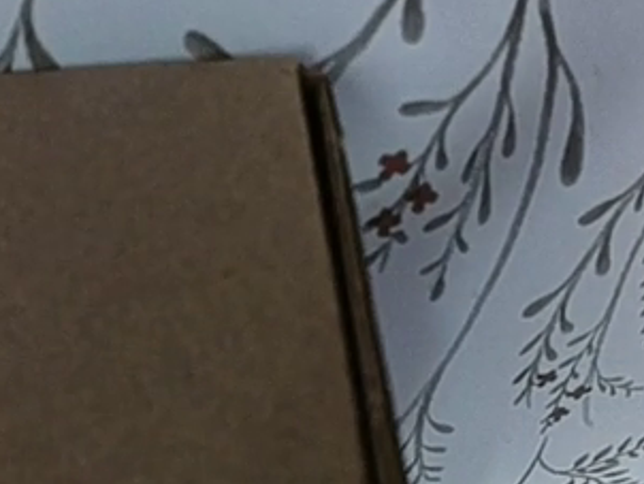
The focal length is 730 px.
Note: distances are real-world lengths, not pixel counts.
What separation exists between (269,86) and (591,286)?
0.200ft

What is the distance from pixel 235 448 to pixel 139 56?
0.04 m

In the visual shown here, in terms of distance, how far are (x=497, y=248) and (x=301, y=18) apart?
0.04m

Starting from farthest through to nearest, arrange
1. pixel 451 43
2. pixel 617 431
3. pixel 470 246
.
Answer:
pixel 617 431, pixel 470 246, pixel 451 43

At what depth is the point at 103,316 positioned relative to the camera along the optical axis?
56mm

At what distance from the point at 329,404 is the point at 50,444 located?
2.1 cm

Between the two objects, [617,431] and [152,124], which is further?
[617,431]

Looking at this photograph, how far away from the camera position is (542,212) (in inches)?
3.60

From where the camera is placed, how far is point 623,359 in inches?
4.61

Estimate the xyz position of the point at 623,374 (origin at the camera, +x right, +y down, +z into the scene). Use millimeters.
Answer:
(53, 24, 121)

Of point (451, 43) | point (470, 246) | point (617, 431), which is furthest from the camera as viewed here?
point (617, 431)

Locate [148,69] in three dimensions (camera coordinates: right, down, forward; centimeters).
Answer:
(-1.7, -1.7, 6.8)

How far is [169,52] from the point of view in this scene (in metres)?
0.07

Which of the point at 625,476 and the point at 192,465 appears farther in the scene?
the point at 625,476

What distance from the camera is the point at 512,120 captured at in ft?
0.27

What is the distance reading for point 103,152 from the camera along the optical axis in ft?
0.21

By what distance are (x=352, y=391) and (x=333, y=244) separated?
0.51 inches

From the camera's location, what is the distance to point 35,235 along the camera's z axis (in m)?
0.06

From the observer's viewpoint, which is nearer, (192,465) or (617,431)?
(192,465)

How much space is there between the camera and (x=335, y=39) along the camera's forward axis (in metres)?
0.07

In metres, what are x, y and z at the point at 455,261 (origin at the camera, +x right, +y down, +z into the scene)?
(0.018, 0.003, 0.095)

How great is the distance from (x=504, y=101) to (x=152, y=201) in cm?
4.1

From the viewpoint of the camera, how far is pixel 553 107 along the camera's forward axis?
81 millimetres
